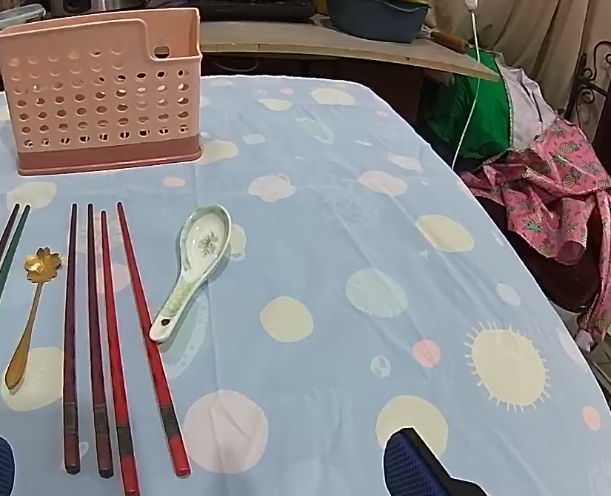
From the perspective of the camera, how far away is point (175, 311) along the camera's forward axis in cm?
27.0

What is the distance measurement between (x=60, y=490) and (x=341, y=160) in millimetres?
389

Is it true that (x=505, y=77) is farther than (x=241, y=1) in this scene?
Yes

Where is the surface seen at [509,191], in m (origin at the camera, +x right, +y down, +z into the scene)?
(0.488, -0.144, 1.012)

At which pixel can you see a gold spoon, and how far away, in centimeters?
[29, 312], 25.9 centimeters

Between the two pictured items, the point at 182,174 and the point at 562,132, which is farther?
the point at 562,132

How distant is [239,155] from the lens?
0.447 metres

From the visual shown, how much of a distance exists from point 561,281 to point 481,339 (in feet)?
2.361

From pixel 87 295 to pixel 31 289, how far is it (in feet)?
0.144

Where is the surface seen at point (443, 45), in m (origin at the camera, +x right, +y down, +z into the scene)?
(0.347, -0.479, 0.983)

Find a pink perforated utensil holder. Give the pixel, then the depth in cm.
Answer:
(103, 93), 36.7 cm

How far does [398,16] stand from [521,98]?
40.6cm

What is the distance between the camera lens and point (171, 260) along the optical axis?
316 mm

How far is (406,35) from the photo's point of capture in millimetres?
896

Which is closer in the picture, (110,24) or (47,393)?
(47,393)

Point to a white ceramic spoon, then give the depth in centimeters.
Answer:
(194,268), 30.9 centimeters

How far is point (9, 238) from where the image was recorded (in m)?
0.312

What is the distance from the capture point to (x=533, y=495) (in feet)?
0.703

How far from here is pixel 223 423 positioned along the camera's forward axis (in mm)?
224

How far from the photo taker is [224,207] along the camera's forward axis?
369 millimetres
